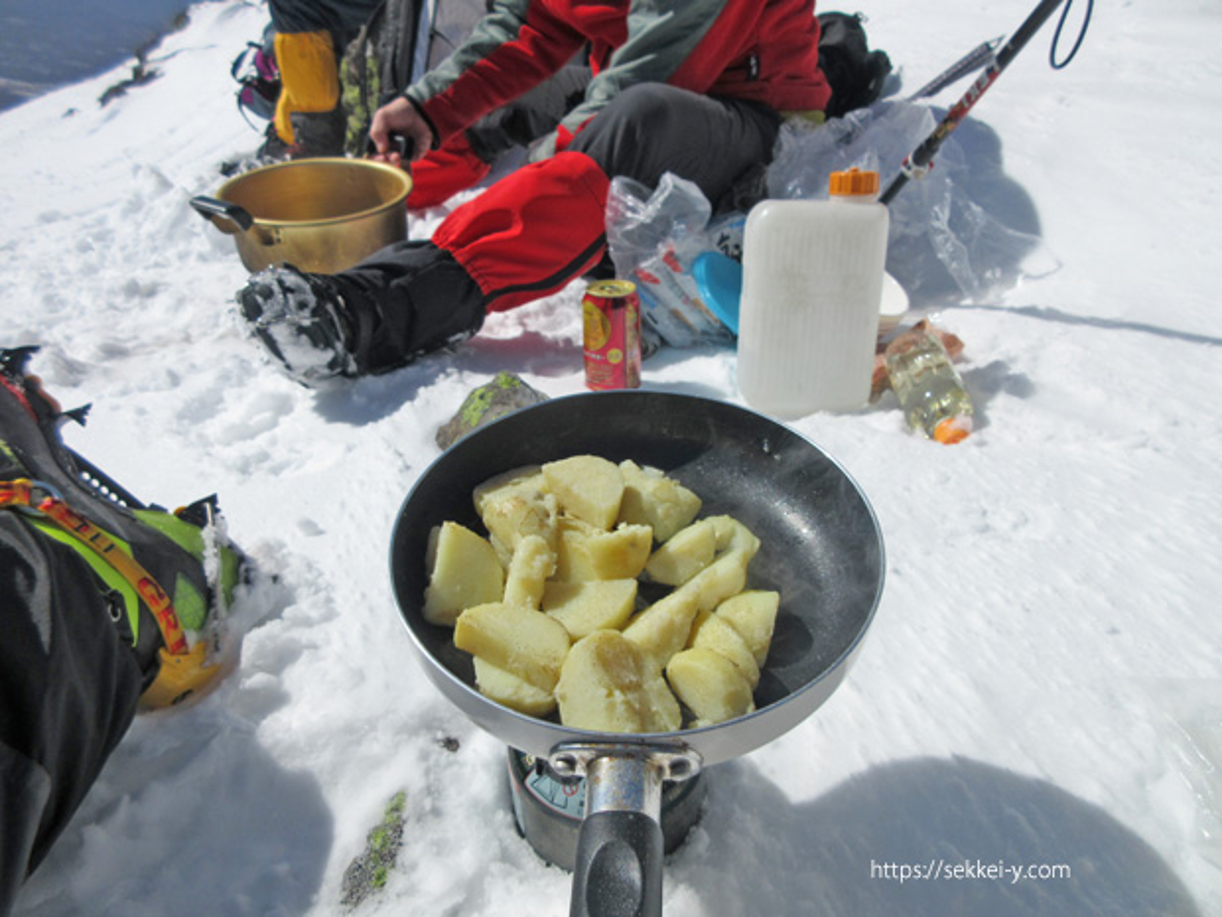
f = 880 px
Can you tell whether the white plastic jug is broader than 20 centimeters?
no

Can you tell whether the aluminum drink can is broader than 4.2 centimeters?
yes

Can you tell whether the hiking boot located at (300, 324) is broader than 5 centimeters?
yes

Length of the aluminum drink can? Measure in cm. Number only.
11.7

